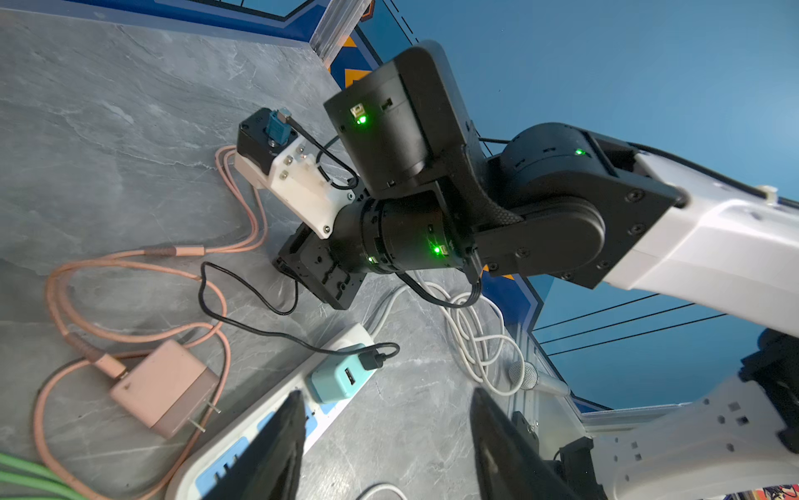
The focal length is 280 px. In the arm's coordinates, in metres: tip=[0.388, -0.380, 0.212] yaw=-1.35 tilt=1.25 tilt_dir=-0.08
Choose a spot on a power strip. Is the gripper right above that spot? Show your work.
Power strip: at (206, 466)
Spot straight below the gripper: (229, 443)
Gap right in the picture ~ -0.010 m
Gap up in the picture ~ -0.012 m
Picture right, in the arm's axes = (cos(yaw), sin(yaw)) = (cos(-1.35), sin(-1.35)) = (0.219, -0.976)
Picture up, in the arm's axes = (-sin(yaw), cos(yaw)) = (0.976, 0.219)
Move = gap right * picture right + gap up * picture up = -0.010 * (0.219, -0.976) + (-0.012) * (0.976, 0.219) = (-0.014, 0.007) m
Goal = tip + move = (0.388, -0.380) + (-0.014, 0.007) = (0.374, -0.373) m
Distance to move = sqrt((-0.014)**2 + 0.007**2) = 0.016 m
Lined up (within 0.02 m)? 0.016 < 0.02, so yes
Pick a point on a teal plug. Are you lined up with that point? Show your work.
Teal plug: at (337, 379)
Spot straight below the gripper: (229, 443)
Gap right in the picture ~ 0.051 m
Gap up in the picture ~ 0.039 m
Picture right, in the arm's axes = (cos(yaw), sin(yaw)) = (cos(-1.35), sin(-1.35)) = (0.219, -0.976)
Picture up, in the arm's axes = (-sin(yaw), cos(yaw)) = (0.976, 0.219)
Move = gap right * picture right + gap up * picture up = 0.051 * (0.219, -0.976) + 0.039 * (0.976, 0.219) = (0.049, -0.041) m
Goal = tip + move = (0.388, -0.380) + (0.049, -0.041) = (0.437, -0.421) m
Distance to move = sqrt(0.049**2 + (-0.041)**2) = 0.064 m
Lined up (within 0.02 m)? 0.064 >= 0.02, so no
